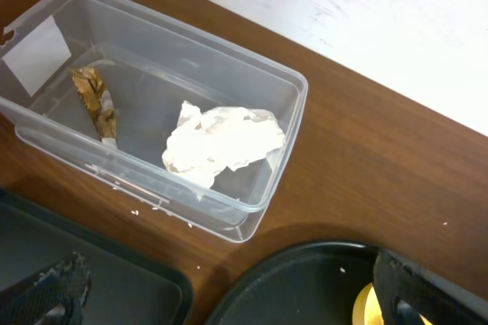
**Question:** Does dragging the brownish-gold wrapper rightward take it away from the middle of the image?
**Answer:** no

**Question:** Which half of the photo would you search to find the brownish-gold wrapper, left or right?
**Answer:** left

